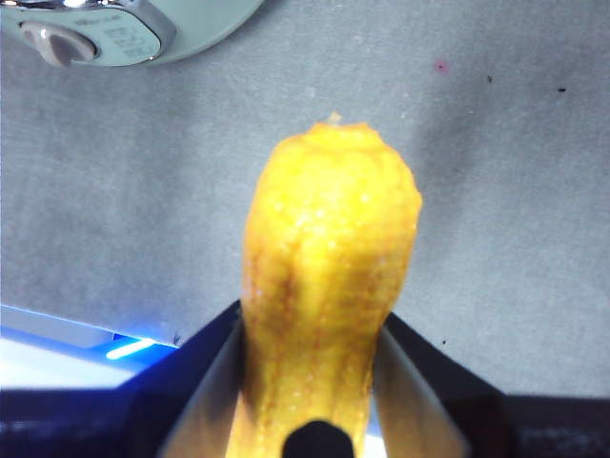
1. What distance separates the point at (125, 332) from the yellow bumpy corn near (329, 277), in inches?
12 inches
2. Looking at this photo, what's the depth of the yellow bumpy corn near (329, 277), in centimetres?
10 centimetres
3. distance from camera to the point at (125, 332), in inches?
14 inches
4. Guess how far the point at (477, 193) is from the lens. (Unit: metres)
0.33 metres
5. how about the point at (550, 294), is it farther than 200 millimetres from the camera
Yes
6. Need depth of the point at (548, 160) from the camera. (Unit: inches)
13 inches
